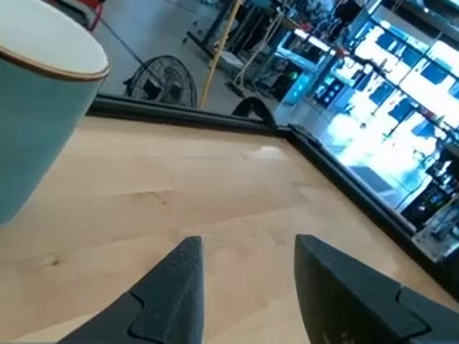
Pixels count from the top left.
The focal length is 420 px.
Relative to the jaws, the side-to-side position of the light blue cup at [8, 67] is 10.2 cm left.
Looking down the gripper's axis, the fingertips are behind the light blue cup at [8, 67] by 10.2 cm.
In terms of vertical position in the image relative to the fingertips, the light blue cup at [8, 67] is further up.
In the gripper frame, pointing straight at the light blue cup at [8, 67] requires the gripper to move up.
